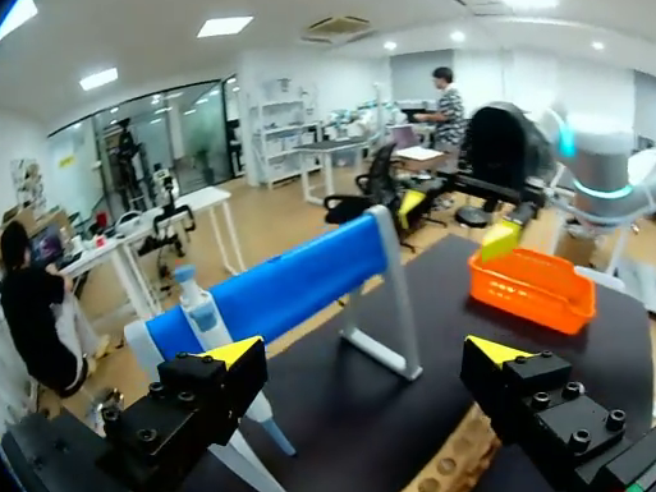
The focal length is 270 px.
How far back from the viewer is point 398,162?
1.917m

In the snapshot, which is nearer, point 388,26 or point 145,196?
point 145,196

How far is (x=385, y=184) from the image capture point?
177.2 cm

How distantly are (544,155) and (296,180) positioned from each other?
15.061 ft

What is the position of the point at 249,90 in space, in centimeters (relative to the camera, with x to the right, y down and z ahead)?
(-135.9, -253.3, 381.1)

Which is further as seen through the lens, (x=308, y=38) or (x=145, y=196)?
(x=308, y=38)

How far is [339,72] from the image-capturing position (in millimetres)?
4669

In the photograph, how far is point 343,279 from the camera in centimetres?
28.4

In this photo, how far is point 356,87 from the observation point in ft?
16.522

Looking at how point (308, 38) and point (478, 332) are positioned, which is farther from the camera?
point (308, 38)

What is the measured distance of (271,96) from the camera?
405.4cm

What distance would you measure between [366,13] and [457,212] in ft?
9.811

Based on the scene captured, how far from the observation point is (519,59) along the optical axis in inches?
115.00

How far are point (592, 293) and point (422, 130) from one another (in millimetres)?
5068

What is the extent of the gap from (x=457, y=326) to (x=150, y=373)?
0.499 m

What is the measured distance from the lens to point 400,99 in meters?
5.468

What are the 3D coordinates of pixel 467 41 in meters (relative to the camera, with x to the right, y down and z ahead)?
(2.287, -3.596, 3.244)

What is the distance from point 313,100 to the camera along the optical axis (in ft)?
14.742

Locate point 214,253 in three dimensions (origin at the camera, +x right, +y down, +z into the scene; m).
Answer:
(-1.173, 0.081, 2.619)

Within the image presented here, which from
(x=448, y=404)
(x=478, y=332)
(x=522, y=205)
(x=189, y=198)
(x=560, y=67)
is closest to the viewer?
(x=522, y=205)

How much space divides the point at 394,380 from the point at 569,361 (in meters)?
0.338

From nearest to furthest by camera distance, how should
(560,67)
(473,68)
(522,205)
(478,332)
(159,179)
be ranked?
1. (522,205)
2. (478,332)
3. (159,179)
4. (560,67)
5. (473,68)

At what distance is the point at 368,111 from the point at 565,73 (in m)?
3.652
